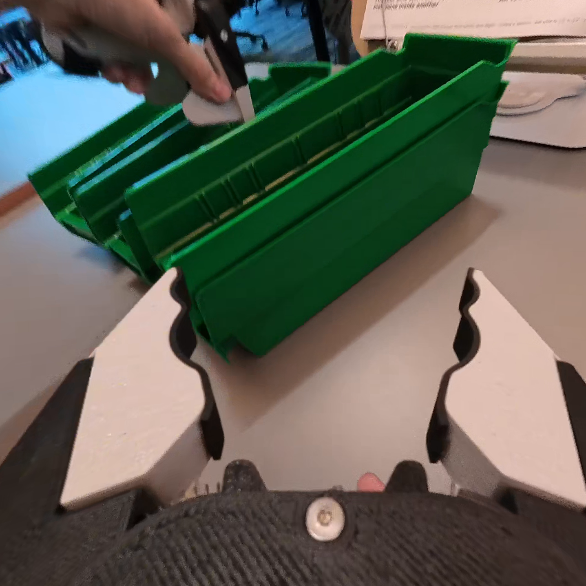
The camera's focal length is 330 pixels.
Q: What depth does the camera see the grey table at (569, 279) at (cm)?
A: 22.9 centimetres
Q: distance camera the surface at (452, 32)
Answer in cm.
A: 29.3 centimetres
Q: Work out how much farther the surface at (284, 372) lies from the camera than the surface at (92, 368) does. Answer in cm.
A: 17.6 centimetres
